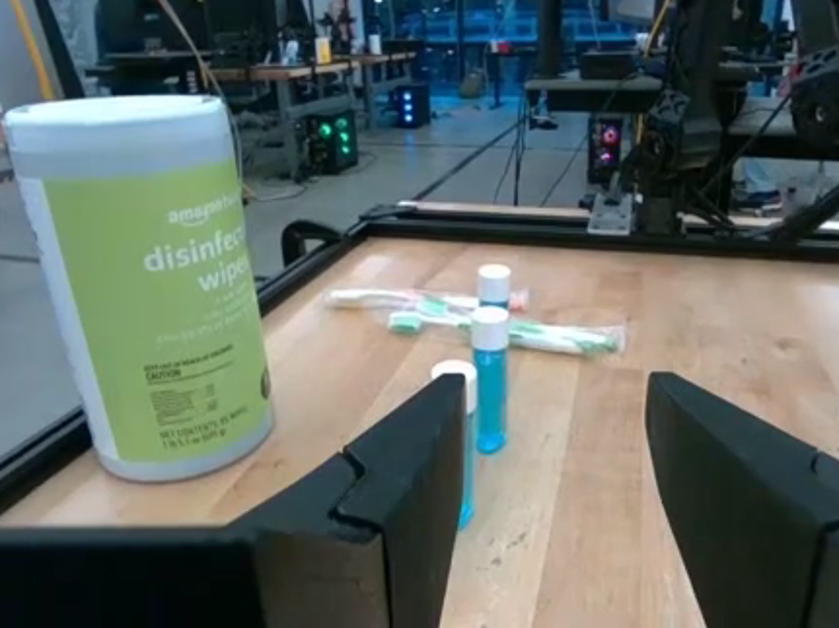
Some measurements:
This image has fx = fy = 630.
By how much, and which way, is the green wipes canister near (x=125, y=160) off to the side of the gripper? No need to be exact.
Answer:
Estimate: 20 cm left.
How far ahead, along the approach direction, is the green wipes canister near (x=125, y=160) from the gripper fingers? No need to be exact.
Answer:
About 22 cm.
